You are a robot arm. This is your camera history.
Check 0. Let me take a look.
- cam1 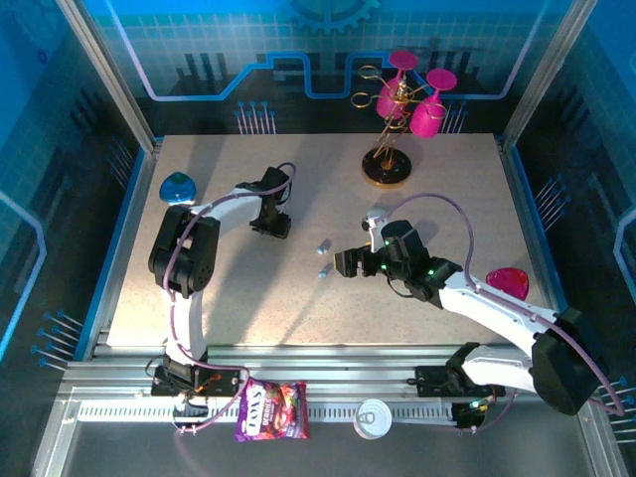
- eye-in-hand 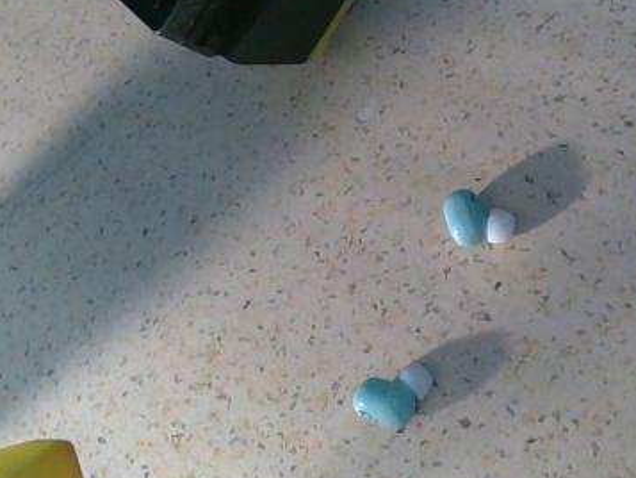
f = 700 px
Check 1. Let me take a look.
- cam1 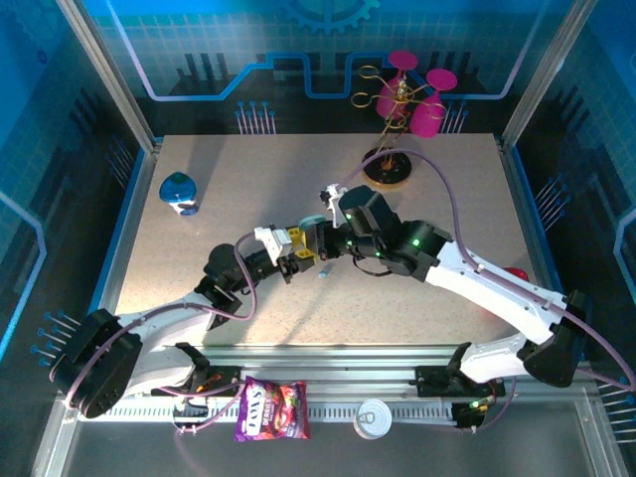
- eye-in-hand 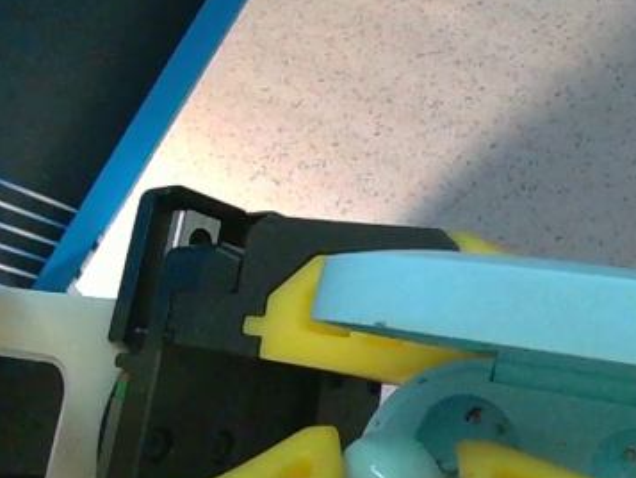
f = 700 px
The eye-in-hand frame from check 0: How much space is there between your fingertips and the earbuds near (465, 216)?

160 mm

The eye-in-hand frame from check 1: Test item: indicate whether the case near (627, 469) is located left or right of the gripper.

right

